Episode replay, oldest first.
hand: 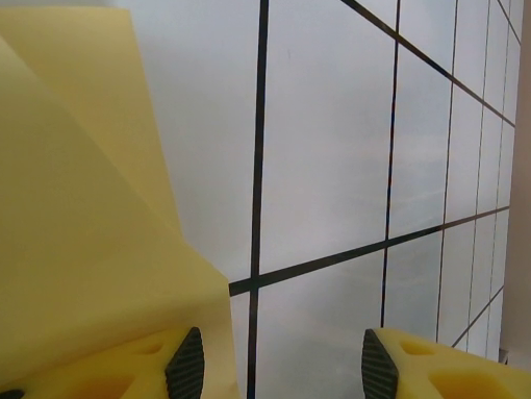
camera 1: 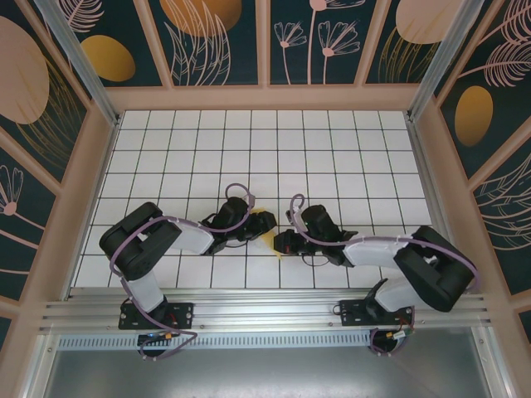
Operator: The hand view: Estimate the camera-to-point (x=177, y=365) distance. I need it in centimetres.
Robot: 7.7
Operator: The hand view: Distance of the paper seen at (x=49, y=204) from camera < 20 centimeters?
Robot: yes
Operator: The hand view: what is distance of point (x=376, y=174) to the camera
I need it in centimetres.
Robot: 18.7
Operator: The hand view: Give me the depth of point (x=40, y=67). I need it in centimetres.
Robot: 7.3
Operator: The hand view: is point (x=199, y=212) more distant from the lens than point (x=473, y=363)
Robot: yes
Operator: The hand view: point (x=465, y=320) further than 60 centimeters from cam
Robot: no
